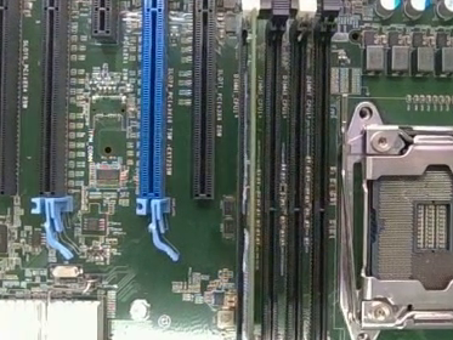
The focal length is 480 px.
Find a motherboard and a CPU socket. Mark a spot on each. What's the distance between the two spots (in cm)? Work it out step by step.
Motherboard: at (193, 119), depth: about 19.6 cm
CPU socket: at (436, 250), depth: about 19.8 cm
Difference across the image: about 11.4 cm
Depth difference = 19.8 - 19.6 = 0.2 cm
Total distance = sqrt(difference across the image^2 + depth difference^2) = sqrt(11.4^2 + 0.2^2) = 11.4 cm
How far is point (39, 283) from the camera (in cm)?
19.8
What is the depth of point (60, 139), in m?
0.196
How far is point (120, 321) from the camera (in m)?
0.199
